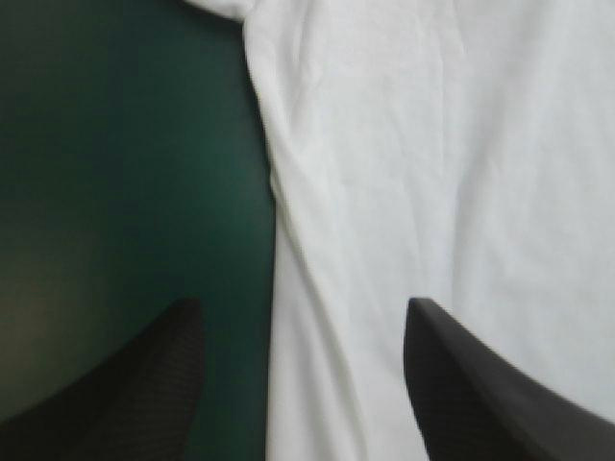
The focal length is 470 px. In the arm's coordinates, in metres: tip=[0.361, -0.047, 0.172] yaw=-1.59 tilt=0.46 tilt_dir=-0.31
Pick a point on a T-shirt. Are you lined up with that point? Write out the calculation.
T-shirt: at (440, 130)
Spot straight below the gripper: (279, 294)
Gap right in the picture ≈ 0.080 m
Gap up in the picture ≈ 0.075 m
Picture right, in the arm's axes = (cos(yaw), sin(yaw)) = (cos(-1.59), sin(-1.59)) = (-0.019, -1.000)
Picture up, in the arm's axes = (-sin(yaw), cos(yaw)) = (1.000, -0.019)
Move = gap right × picture right + gap up × picture up = 0.080 × (-0.019, -1.000) + 0.075 × (1.000, -0.019) = (0.073, -0.081) m
New position = tip + move = (0.361, -0.047) + (0.073, -0.081) = (0.434, -0.128) m
Distance to move = √(0.073² + (-0.081)²) = 0.109 m
Lined up (within 0.02 m)? 0.109 ≥ 0.02, so no
